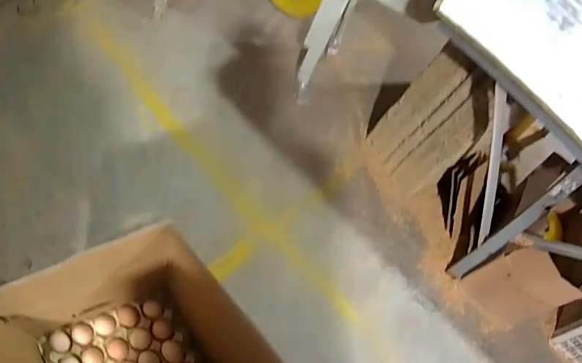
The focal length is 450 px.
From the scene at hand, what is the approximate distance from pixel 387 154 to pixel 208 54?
83.8 cm

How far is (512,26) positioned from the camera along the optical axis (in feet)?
3.716

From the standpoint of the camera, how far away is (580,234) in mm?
1425

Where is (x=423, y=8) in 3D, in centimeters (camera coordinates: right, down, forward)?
(44.4, -56.4, 136.9)

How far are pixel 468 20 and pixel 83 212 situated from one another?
4.255 feet

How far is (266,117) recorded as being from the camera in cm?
166.0

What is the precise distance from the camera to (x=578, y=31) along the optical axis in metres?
1.311

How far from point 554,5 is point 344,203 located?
1056 mm

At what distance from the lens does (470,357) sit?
56.15 inches

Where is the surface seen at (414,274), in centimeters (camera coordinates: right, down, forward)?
(43.1, 33.3, 152.4)

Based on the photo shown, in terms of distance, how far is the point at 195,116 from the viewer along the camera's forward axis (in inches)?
64.10

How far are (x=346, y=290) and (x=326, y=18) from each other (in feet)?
3.018

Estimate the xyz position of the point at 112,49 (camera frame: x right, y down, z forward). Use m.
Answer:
(-0.755, -0.540, 1.732)

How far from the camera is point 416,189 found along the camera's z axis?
1618 millimetres

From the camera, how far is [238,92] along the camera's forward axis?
171.0cm

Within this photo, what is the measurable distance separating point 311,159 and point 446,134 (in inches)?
19.28

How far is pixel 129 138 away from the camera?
1.546 metres
